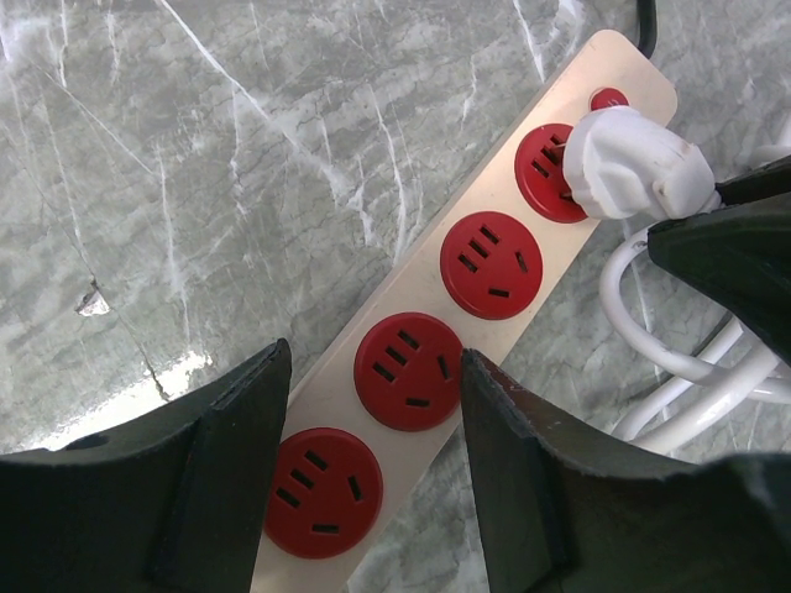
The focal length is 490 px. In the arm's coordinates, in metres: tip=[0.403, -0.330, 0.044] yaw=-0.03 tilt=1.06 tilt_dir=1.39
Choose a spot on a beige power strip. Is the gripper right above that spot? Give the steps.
Beige power strip: at (325, 400)
Where the gripper would land: (374, 357)
Offset right in the picture ≈ -0.015 m
Offset up in the picture ≈ -0.013 m
Picture right, in the arm's axes = (cos(yaw), sin(yaw)) = (cos(-0.03), sin(-0.03)) = (1.000, -0.030)
Picture up, in the arm's axes = (-sin(yaw), cos(yaw)) = (0.030, 1.000)
Move = offset right * picture right + offset up * picture up = -0.015 * (1.000, -0.030) + (-0.013) * (0.030, 1.000) = (-0.015, -0.013) m
Target = tip + move = (0.403, -0.330) + (-0.015, -0.013) = (0.388, -0.343) m
Distance to move = sqrt((-0.015)^2 + (-0.013)^2) = 0.01985 m
Lined up (within 0.02 m)? 0.01985 < 0.02, so yes
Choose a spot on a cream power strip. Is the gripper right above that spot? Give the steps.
Cream power strip: at (375, 410)
Where the gripper would land: (374, 357)
Offset right in the picture ≈ 0.000 m
Offset up in the picture ≈ -0.016 m
Picture right, in the arm's axes = (cos(yaw), sin(yaw)) = (cos(-0.03), sin(-0.03)) = (1.000, -0.030)
Picture up, in the arm's axes = (-sin(yaw), cos(yaw)) = (0.030, 1.000)
Move = offset right * picture right + offset up * picture up = 0.000 * (1.000, -0.030) + (-0.016) * (0.030, 1.000) = (0.000, -0.016) m
Target = tip + move = (0.403, -0.330) + (0.000, -0.016) = (0.403, -0.346) m
Distance to move = sqrt(0.000^2 + (-0.016)^2) = 0.016 m
Lined up (within 0.02 m)? 0.016 < 0.02, so yes
